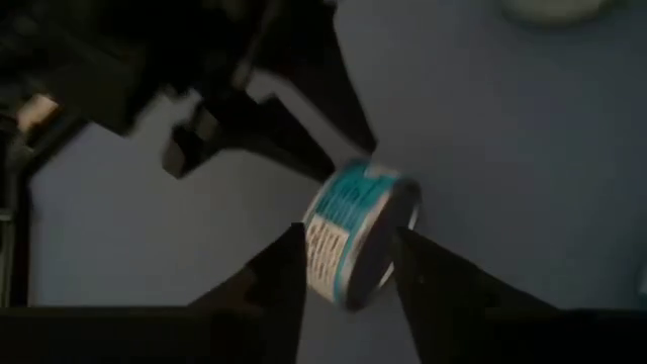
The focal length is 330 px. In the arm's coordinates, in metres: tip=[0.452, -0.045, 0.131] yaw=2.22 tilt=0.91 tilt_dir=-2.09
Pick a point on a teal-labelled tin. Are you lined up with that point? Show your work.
Teal-labelled tin: pixel (360, 243)
Going straight down, the gripper lands at: (431, 292)
Offset right in the image ~ -0.013 m
Offset up in the image ~ 0.011 m
Image right, in the arm's axes = (cos(yaw), sin(yaw)) = (cos(2.22), sin(2.22)) = (-0.605, 0.797)
Image up, in the arm's axes = (-sin(yaw), cos(yaw)) = (-0.797, -0.605)
Move = offset right * image right + offset up * image up = -0.013 * (-0.605, 0.797) + 0.011 * (-0.797, -0.605) = (-0.001, -0.017) m
Goal = tip + move = (0.452, -0.045) + (-0.001, -0.017) = (0.451, -0.062) m
Distance to move = sqrt((-0.001)**2 + (-0.017)**2) = 0.017 m
Lined up (within 0.02 m)? 0.017 < 0.02, so yes
